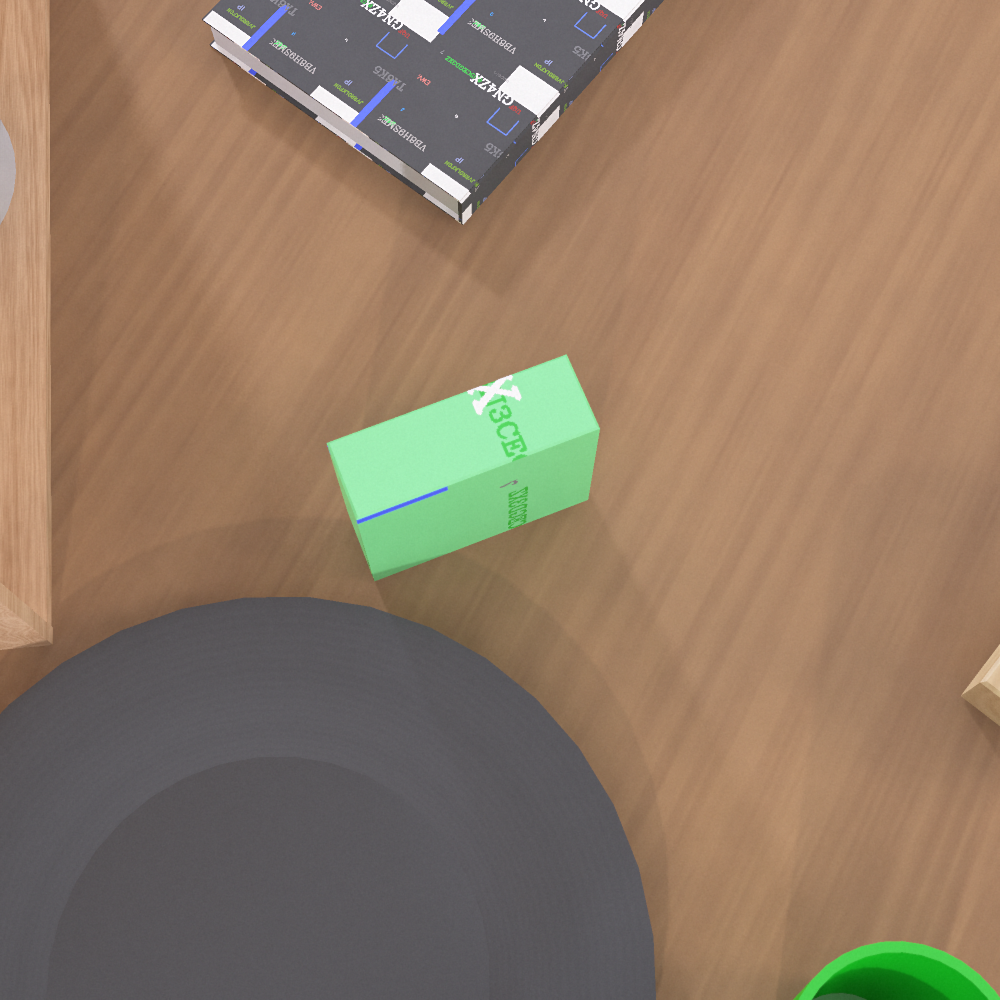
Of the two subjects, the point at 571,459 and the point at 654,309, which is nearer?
the point at 571,459

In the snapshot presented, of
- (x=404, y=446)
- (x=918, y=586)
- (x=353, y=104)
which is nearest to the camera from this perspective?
(x=404, y=446)

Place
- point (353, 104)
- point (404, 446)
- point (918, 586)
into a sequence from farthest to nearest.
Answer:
point (353, 104) > point (918, 586) > point (404, 446)

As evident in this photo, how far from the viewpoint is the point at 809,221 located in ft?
1.985

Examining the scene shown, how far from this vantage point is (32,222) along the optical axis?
23.54 inches

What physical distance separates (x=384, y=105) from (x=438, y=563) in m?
0.183

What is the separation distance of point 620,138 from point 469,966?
324 mm

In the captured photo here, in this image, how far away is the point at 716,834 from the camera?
53.0 centimetres

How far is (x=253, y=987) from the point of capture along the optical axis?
0.510 meters

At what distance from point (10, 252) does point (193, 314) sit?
0.075m

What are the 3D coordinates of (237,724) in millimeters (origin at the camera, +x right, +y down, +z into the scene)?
(-91, 78, 534)

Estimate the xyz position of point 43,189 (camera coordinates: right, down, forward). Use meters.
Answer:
(-0.179, -0.122, 0.603)

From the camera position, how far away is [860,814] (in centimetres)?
53.2

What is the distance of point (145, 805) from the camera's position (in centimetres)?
52.9

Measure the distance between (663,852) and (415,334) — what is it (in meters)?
0.214

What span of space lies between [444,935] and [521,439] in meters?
0.169

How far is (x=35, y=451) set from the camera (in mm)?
568

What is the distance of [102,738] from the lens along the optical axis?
1.736ft

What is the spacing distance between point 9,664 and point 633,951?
0.241 meters

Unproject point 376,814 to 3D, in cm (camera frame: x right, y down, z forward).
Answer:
(-4.2, 10.8, 52.8)

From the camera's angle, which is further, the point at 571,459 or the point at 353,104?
the point at 353,104

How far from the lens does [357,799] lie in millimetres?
530
